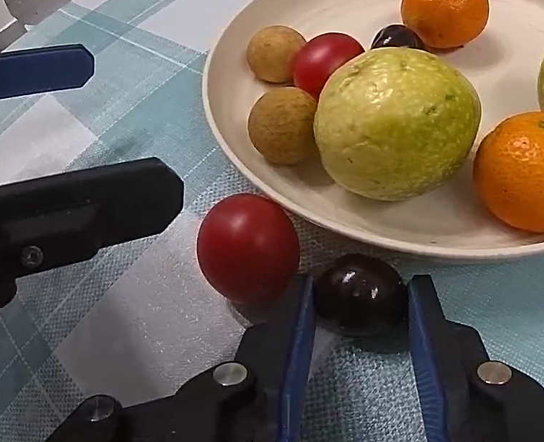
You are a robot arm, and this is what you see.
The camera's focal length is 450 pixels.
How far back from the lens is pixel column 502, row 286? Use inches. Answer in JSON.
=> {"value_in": 4.9}
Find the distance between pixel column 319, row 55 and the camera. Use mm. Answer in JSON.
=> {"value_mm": 159}
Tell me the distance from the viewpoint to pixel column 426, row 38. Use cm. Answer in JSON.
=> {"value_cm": 17.6}
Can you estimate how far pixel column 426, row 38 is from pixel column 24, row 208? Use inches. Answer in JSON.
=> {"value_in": 6.7}
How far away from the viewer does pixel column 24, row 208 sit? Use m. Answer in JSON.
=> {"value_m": 0.082}
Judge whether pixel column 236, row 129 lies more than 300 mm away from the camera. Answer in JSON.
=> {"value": false}
